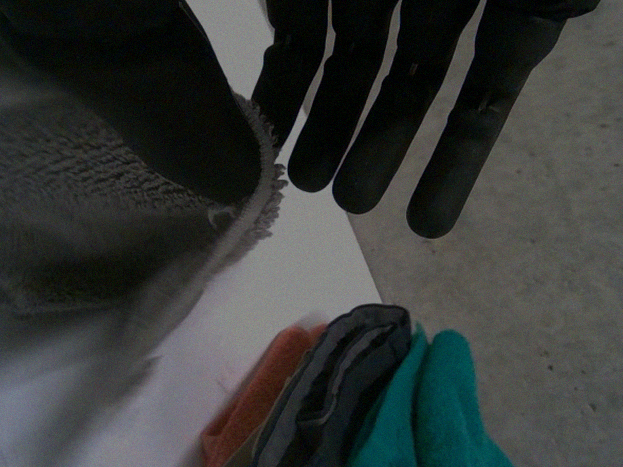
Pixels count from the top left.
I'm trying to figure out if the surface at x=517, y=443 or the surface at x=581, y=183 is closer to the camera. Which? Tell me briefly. The surface at x=581, y=183, by the look of it.
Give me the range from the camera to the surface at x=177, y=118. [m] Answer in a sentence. It's roughly 0.071 m from the lens.
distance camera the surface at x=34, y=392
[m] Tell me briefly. Approximately 0.239 m.
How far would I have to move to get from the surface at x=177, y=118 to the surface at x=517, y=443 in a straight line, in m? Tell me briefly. Approximately 0.768 m.
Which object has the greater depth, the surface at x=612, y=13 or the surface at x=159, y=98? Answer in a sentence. The surface at x=612, y=13 is the more distant one.
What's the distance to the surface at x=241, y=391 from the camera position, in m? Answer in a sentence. I'd say 0.373 m.
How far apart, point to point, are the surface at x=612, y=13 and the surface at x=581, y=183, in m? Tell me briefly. Best guess: 0.202 m.
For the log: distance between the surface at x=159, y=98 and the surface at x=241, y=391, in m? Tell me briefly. Roughly 0.349 m in a straight line.
